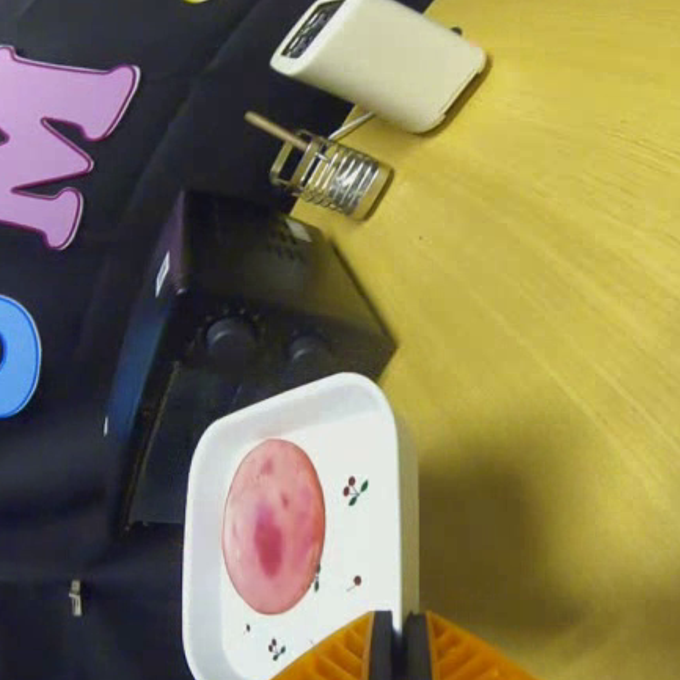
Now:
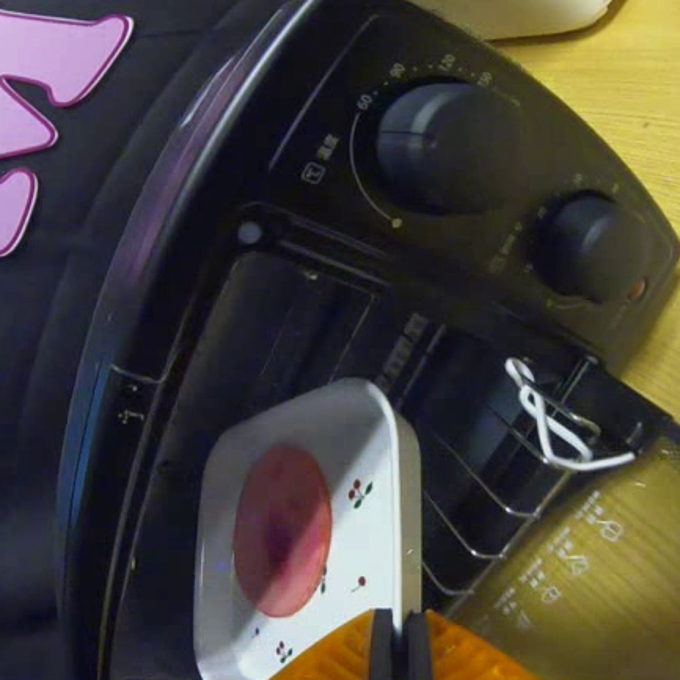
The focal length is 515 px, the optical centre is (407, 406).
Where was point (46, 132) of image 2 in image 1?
[84, 161]
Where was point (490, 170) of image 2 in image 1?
[245, 343]
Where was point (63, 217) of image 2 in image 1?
[102, 221]
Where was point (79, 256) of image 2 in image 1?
[117, 248]
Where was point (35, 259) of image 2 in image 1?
[83, 250]
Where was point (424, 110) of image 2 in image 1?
[217, 330]
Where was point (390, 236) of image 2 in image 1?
[220, 360]
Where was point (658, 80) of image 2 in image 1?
[445, 195]
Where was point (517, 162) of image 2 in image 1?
[256, 337]
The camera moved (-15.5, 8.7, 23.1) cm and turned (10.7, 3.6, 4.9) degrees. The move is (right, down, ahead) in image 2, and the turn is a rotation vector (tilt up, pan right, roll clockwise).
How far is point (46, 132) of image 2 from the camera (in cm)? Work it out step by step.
In image 1: (84, 161)
Lens distortion: too large to triangulate
Depth by eye ~ 41.0 cm
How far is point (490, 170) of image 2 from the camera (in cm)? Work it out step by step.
In image 1: (245, 343)
Lens distortion: too large to triangulate
Depth by eye ~ 10.7 cm
